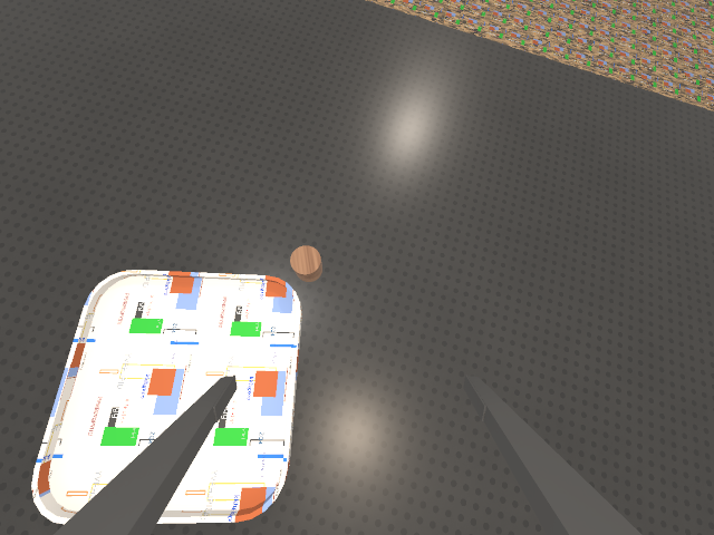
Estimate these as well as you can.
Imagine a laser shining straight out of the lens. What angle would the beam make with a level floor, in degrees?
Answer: 74 deg
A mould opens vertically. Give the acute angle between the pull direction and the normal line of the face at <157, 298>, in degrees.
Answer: 0 deg
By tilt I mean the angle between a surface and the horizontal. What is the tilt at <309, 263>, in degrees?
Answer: 0 deg
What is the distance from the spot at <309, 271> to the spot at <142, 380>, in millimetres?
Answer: 163 millimetres
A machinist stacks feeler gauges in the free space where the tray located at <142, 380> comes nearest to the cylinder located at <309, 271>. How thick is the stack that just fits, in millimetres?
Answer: 11 millimetres
